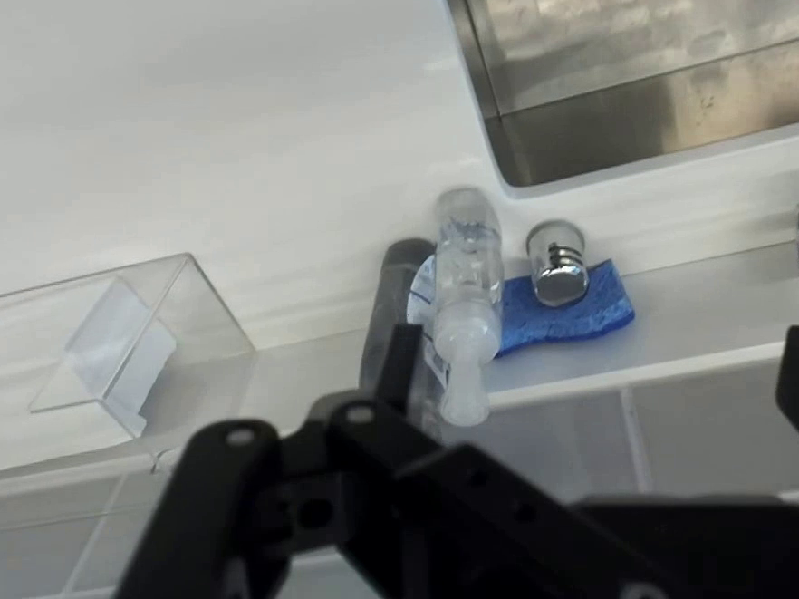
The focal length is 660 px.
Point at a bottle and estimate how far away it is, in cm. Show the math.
Location: (468, 256)
Edge pixels: (437, 306), (500, 308)
Span in the image = √((500 - 437)² + (308 - 306)²) = 63 px
Physical span ≈ 4.0 cm
Depth = focal length × physical span / span in the image = 660 × 4.0 / 63 = 41.9 cm
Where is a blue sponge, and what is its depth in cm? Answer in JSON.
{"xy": [537, 323], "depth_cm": 48.7}
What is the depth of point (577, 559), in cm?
7.4
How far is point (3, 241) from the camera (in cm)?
53.0
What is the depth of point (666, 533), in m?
0.090
